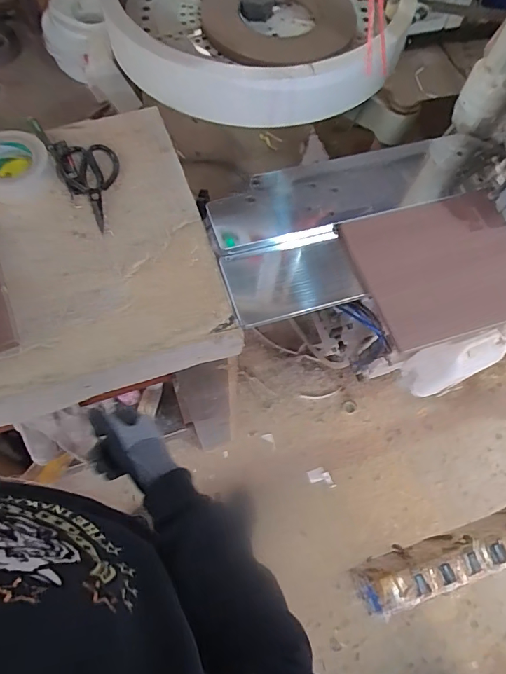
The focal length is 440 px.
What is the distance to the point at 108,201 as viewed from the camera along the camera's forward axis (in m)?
0.776

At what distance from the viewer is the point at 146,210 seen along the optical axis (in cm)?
77.7

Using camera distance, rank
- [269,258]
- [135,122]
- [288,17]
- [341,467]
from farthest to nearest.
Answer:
[341,467]
[269,258]
[288,17]
[135,122]

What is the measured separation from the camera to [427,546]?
0.648 m

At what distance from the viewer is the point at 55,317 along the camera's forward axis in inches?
26.99

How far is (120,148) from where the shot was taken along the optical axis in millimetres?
855

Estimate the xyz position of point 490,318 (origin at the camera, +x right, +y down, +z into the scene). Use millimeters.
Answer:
(375, -29, 690)

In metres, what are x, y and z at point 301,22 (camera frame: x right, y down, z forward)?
(0.108, -0.707, 0.985)

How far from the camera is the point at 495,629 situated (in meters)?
1.401

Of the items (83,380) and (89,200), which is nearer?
(83,380)

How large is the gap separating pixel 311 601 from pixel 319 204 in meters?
1.242

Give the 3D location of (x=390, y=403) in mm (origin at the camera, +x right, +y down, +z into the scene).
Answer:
(516, 251, 1640)

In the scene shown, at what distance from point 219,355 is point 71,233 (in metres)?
0.328

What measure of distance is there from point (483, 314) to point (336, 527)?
3.440 ft

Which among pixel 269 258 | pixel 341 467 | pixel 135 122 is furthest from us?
pixel 341 467

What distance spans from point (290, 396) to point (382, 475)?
1.403 feet

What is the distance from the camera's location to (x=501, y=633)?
4.581ft

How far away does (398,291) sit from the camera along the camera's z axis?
0.699 m

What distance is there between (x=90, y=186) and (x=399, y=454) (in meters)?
1.348

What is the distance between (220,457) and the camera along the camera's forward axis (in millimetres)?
1560

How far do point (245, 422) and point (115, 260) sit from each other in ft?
3.315

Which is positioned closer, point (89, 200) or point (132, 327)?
point (132, 327)

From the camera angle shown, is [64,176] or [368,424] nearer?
[64,176]
